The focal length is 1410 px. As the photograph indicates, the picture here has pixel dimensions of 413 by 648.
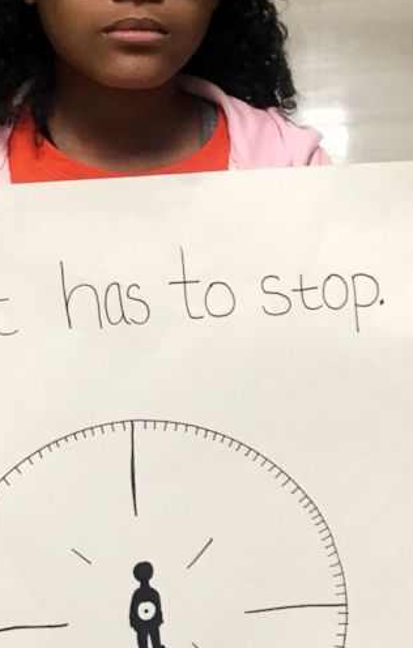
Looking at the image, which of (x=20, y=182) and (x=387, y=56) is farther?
(x=387, y=56)

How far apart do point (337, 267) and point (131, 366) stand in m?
0.19

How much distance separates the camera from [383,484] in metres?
1.21

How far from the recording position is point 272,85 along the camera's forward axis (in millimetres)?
1507

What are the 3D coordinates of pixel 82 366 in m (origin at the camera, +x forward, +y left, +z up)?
(1.19, 0.10, -0.04)

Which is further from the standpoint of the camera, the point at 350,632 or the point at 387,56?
the point at 387,56

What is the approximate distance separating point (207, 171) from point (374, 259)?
0.57ft

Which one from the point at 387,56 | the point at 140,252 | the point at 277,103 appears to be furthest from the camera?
the point at 387,56

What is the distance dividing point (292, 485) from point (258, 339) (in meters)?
0.13

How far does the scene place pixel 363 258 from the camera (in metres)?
1.20

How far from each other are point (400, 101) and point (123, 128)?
6.89 meters

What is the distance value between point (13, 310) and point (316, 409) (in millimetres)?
270

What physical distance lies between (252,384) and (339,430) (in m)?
0.08

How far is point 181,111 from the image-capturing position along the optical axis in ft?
4.64

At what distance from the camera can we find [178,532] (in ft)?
3.96

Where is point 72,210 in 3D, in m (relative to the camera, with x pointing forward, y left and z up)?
(1.18, 0.11, 0.09)

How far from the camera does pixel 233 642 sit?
1217 millimetres

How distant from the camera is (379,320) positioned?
1.20 metres

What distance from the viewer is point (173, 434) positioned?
3.95 feet

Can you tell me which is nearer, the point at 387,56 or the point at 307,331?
the point at 307,331

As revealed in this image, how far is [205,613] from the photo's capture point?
3.98 feet

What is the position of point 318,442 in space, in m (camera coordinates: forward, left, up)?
(1.21, -0.10, -0.10)

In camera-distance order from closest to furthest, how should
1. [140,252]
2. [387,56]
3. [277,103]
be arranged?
1. [140,252]
2. [277,103]
3. [387,56]
